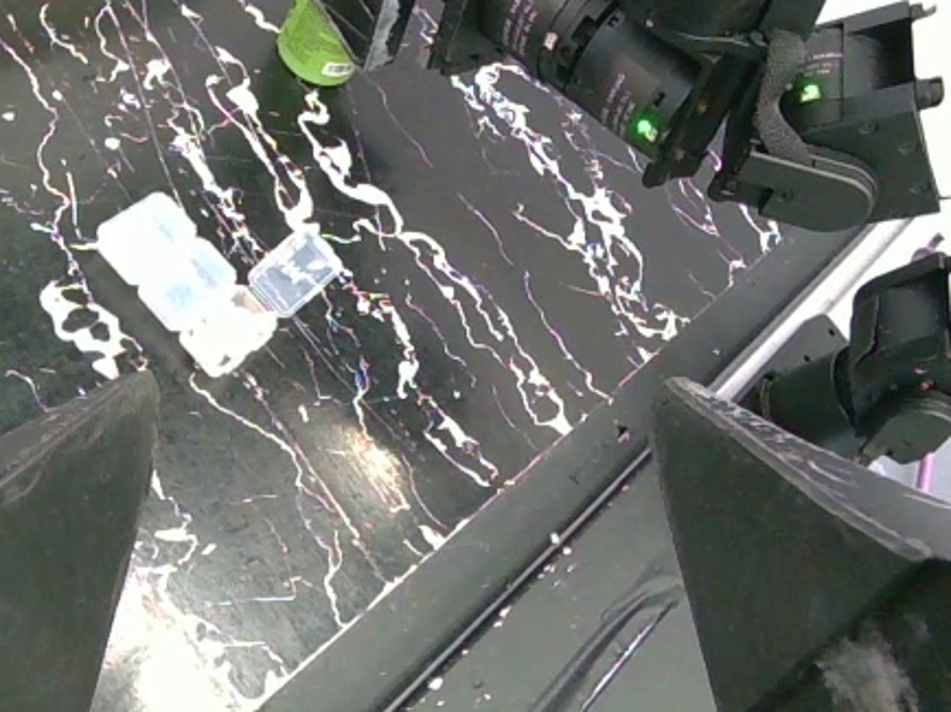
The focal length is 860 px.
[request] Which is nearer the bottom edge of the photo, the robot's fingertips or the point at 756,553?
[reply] The point at 756,553.
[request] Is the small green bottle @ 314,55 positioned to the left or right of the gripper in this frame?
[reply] Left.
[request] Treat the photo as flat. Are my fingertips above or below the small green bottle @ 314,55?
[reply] Below.
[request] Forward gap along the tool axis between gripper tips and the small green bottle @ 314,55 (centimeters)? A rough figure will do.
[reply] Around 33cm.
